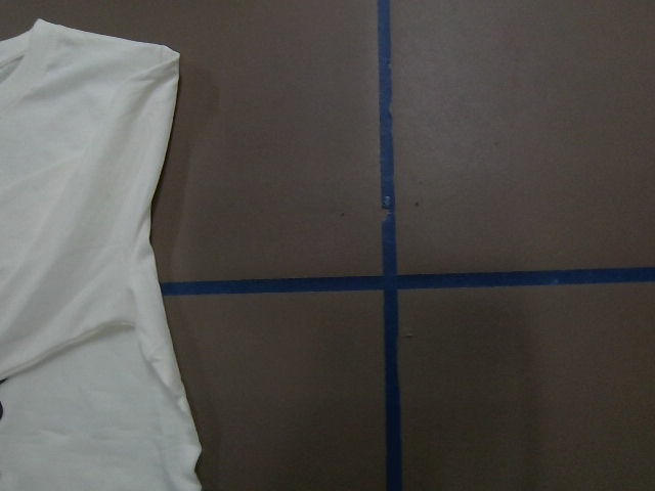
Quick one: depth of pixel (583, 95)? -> approx. 35.1 cm
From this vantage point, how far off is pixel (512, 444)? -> approx. 30.4 cm
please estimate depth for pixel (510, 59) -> approx. 36.5 cm
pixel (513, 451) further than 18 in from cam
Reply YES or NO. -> NO
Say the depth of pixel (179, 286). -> approx. 35.4 cm
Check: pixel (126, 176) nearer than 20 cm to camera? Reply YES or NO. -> NO
